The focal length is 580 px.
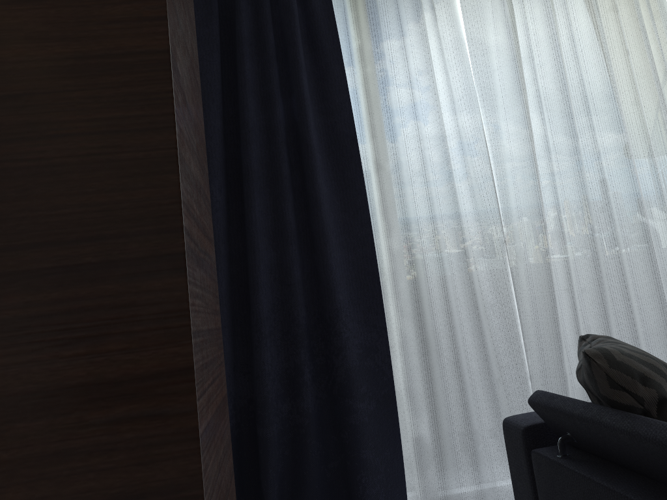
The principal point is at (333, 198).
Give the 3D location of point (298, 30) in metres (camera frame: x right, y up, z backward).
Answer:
(-0.15, 0.75, -2.56)

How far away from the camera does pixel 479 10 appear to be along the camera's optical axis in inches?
110

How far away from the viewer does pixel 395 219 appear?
99.5 inches

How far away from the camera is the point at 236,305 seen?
2.36 metres

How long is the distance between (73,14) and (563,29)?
8.54 feet

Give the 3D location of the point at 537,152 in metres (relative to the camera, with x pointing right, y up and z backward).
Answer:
(0.96, 0.22, -2.70)

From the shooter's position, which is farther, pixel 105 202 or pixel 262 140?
pixel 262 140

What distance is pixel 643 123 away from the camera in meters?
2.74

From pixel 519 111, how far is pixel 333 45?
2.98 feet

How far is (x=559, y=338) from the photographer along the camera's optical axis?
8.05 feet

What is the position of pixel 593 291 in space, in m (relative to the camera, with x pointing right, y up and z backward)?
(1.15, -0.41, -2.55)

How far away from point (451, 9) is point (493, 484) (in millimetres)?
2122

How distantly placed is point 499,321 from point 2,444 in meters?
2.15

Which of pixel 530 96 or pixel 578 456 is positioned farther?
pixel 530 96

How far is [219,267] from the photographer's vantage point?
90.1 inches

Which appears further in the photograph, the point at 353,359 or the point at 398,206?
the point at 398,206

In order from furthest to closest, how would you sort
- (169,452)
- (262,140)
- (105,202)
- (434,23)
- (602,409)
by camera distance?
(434,23) → (262,140) → (602,409) → (105,202) → (169,452)

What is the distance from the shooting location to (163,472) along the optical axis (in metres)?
0.68

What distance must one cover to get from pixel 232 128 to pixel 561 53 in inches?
62.6

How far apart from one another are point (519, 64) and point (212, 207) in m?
1.55

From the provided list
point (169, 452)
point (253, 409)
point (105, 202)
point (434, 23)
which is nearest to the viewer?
point (169, 452)

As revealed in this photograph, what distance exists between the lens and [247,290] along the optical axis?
2364 millimetres

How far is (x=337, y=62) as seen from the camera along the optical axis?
258 centimetres
